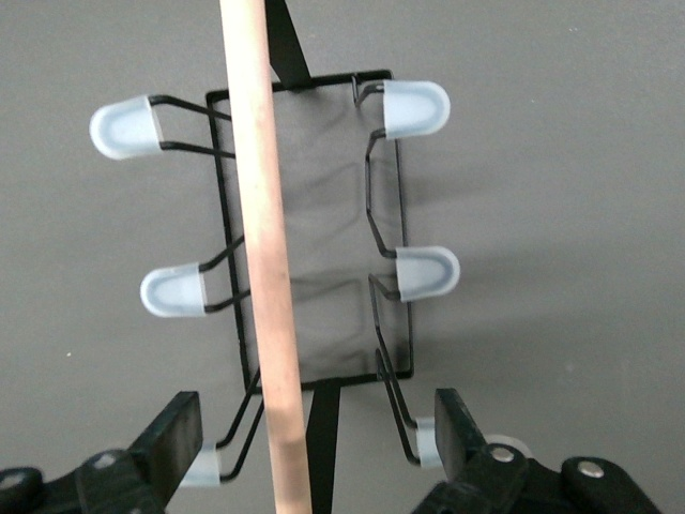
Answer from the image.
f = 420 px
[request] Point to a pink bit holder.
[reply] This image doesn't seem to have a pink bit holder in it.
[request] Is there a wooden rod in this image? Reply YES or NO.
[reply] YES
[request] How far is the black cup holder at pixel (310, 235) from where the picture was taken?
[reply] The distance from the camera to the black cup holder at pixel (310, 235) comes out to 30.9 centimetres.
